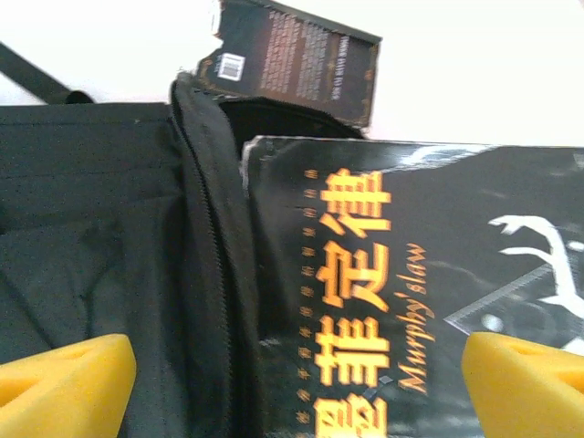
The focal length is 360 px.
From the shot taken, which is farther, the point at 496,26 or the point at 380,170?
the point at 496,26

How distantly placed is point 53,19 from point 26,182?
245 millimetres

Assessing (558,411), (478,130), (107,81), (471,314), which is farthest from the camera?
(478,130)

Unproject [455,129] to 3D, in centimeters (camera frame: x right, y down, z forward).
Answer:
(20.6, -11.1, 45.2)

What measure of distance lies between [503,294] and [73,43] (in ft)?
1.527

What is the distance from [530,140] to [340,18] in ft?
0.972

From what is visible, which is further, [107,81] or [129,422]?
[107,81]

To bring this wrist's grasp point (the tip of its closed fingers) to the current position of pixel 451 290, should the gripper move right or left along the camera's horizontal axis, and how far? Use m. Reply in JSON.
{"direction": "right", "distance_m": 0.063}

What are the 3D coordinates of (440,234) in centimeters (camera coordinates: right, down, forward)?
(6.2, 0.8, 15.1)

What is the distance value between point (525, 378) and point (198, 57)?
432 millimetres

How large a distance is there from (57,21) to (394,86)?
39.6 cm

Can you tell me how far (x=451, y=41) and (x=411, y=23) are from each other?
0.200 feet

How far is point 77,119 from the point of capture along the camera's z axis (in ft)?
0.907

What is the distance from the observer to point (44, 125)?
10.68 inches

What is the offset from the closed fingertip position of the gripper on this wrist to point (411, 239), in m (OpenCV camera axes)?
(0.049, -0.025, 0.058)

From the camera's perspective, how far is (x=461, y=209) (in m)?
0.153

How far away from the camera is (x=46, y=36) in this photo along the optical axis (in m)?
0.387

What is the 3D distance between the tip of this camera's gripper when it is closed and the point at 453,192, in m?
0.102

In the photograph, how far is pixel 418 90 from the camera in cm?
45.6

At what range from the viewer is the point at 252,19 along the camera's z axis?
0.421m

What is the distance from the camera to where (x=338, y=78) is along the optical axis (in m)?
0.427

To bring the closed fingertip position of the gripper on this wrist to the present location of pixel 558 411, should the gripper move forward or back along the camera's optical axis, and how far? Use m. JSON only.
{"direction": "back", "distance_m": 0.031}

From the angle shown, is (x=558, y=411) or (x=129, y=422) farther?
(x=129, y=422)

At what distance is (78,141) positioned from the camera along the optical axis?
27.3cm

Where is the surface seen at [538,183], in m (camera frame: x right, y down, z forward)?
(0.105, -0.014, 0.152)

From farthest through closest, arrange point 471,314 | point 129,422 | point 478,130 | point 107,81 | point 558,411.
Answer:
point 478,130
point 107,81
point 129,422
point 471,314
point 558,411

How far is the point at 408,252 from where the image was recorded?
150mm
